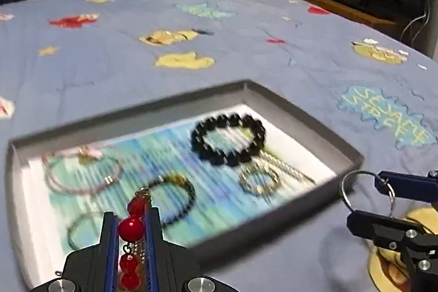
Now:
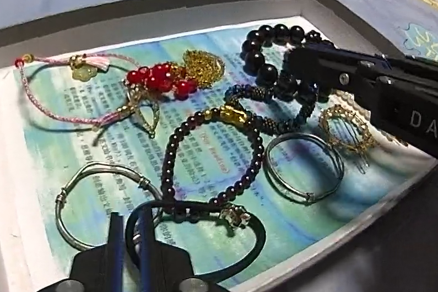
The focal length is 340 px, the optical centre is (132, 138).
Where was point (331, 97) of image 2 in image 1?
[253, 158]
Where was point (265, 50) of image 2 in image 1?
[208, 135]
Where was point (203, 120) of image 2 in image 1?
[158, 183]
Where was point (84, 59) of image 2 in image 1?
[86, 152]
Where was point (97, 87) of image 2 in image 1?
[94, 169]
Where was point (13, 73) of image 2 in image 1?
[40, 161]
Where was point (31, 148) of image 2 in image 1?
[53, 204]
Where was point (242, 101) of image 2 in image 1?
[186, 170]
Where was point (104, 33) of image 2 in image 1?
[98, 135]
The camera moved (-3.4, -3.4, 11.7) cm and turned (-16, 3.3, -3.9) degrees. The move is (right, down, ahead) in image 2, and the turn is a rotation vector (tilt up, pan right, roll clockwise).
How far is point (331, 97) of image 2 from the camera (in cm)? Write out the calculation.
In image 1: (253, 158)
Lens distortion: too large to triangulate
Estimated depth ≈ 20.7 cm
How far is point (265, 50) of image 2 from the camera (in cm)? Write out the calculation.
In image 1: (208, 135)
Lens distortion: too large to triangulate
Estimated depth ≈ 23.9 cm
